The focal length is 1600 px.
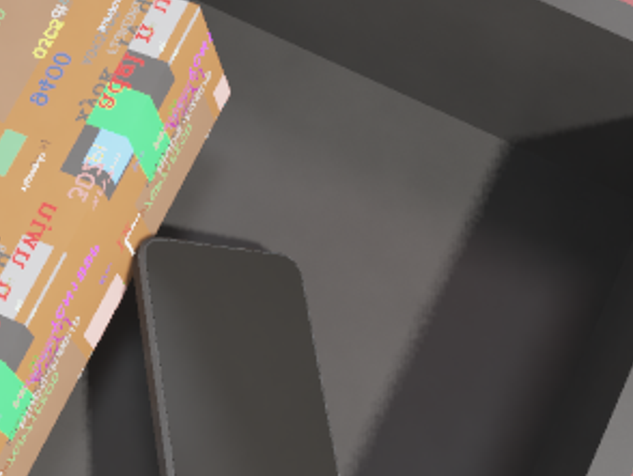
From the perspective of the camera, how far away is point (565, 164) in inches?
26.19

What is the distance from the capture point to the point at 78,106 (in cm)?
55.5

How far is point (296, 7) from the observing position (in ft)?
2.11

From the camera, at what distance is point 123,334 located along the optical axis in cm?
62.9

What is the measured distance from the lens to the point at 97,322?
1.903 ft

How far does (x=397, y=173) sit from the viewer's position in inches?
26.01
